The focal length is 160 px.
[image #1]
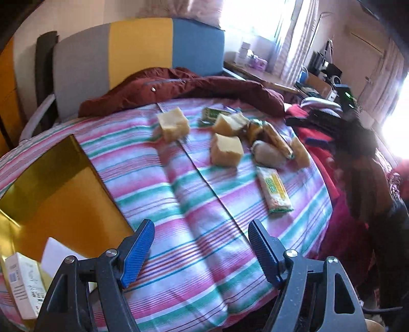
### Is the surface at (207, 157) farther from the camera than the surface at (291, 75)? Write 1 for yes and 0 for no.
0

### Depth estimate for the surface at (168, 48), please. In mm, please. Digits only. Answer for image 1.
680

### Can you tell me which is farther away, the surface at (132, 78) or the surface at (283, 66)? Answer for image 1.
surface at (283, 66)

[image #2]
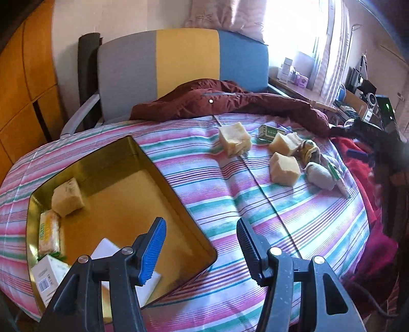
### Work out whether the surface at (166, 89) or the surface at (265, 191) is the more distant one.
surface at (166, 89)

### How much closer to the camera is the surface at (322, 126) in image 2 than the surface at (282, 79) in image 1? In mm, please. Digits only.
820

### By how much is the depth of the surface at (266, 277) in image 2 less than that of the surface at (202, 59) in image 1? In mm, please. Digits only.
748

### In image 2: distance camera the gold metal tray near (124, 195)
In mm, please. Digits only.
252

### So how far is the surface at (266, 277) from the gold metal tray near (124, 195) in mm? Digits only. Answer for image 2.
254

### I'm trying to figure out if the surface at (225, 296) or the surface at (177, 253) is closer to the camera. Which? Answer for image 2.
surface at (225, 296)

